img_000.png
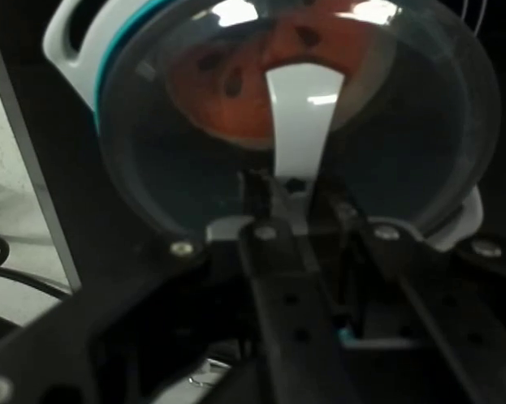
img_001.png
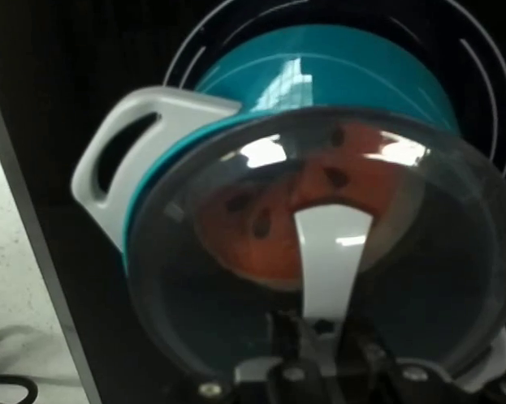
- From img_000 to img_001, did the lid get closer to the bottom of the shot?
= yes
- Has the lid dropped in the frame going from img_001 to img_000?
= no
